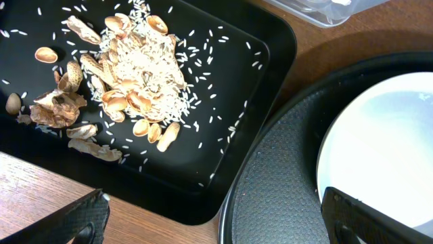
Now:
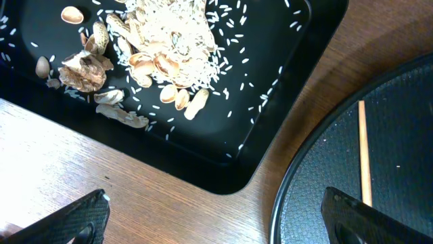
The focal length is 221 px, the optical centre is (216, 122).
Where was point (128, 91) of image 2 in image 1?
[101, 126]
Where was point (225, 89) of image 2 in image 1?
[195, 122]
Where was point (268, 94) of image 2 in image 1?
[235, 126]
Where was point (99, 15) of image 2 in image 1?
[73, 55]
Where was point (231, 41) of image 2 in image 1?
[199, 78]
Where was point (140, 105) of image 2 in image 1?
[113, 139]
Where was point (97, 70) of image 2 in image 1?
[70, 108]
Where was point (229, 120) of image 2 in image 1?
[199, 151]
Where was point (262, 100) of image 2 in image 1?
[230, 132]
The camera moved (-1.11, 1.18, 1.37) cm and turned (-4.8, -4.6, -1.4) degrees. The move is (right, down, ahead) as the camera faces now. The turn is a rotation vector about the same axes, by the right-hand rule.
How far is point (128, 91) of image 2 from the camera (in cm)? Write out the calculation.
Same point in image 1: (101, 126)
Lens distortion: small
Corrected for the turn = (101, 126) rotated by (4.8, 4.6, 1.4) degrees = (123, 105)
Parallax in y = 105 - 91 = 14 px
Pixels from centre = 105 - 122 = -17 px
Depth = (focal length * move down - pixels from centre * move ahead) / parallax = (221 * 1.18 - (-17) * 1.37) / 14 = (260.78 - (-23.29)) / 14 = 284.07 / 14 = 20.3 cm
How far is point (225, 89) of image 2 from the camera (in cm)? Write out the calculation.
Same point in image 1: (195, 122)
Lens distortion: small
Corrected for the turn = (195, 122) rotated by (4.8, 4.6, 1.4) degrees = (213, 103)
Parallax in y = 103 - 89 = 14 px
Pixels from centre = 103 - 122 = -19 px
Depth = (focal length * move down - pixels from centre * move ahead) / parallax = (221 * 1.18 - (-19) * 1.37) / 14 = (260.78 - (-26.03)) / 14 = 286.81 / 14 = 20.5 cm
